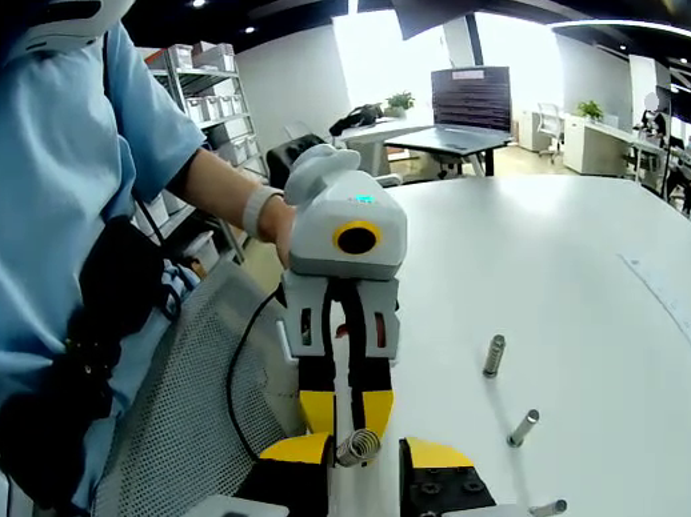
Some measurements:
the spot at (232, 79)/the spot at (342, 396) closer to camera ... the spot at (342, 396)
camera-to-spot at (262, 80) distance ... 3.56 metres
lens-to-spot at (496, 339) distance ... 0.23 metres
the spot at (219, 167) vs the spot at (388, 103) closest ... the spot at (219, 167)
